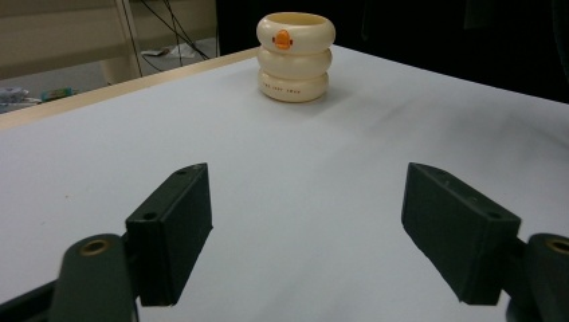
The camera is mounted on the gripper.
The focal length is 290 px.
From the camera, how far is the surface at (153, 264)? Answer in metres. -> Relative to the camera, the surface at (153, 264) sits at a depth of 0.068 metres.
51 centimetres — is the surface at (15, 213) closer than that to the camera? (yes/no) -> Yes
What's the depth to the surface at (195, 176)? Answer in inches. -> Along the camera's viewing axis, the surface at (195, 176) is 3.5 inches out.
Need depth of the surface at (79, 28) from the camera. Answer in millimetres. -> The depth of the surface at (79, 28) is 1399 millimetres.
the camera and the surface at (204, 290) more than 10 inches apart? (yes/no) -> No
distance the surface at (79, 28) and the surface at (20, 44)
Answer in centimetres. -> Straight-line distance, the surface at (79, 28) to the surface at (20, 44): 24.7 centimetres.
